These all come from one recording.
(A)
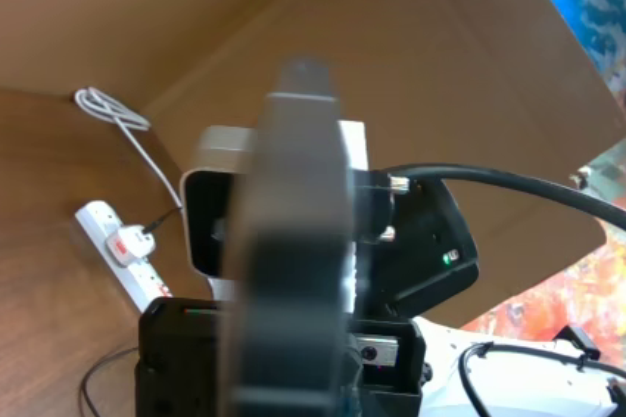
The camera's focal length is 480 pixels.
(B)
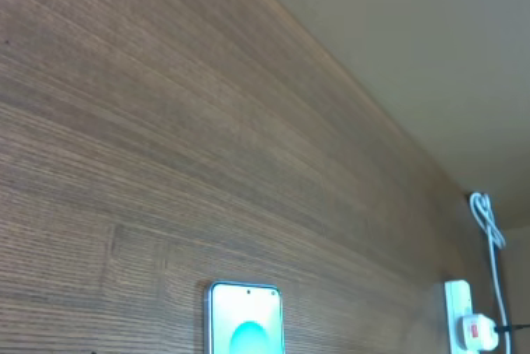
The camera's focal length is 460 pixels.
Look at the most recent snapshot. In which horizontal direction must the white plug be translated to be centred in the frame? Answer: Left.
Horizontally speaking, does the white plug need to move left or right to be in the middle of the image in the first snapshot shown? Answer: Right.
